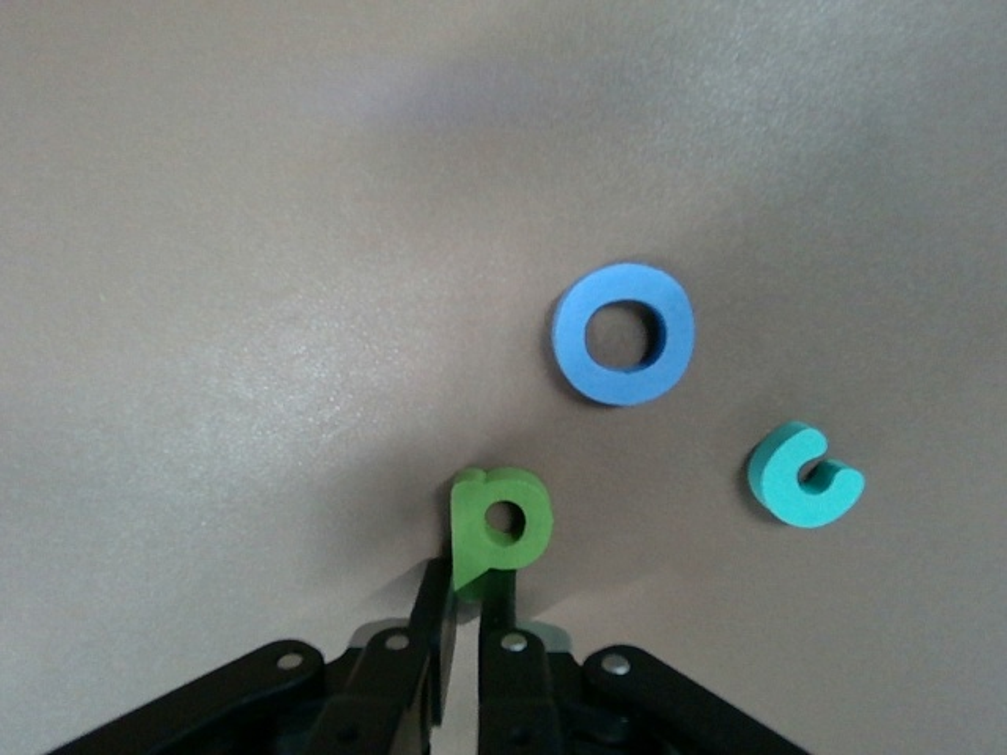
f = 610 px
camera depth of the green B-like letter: 149 millimetres
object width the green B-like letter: 24 millimetres
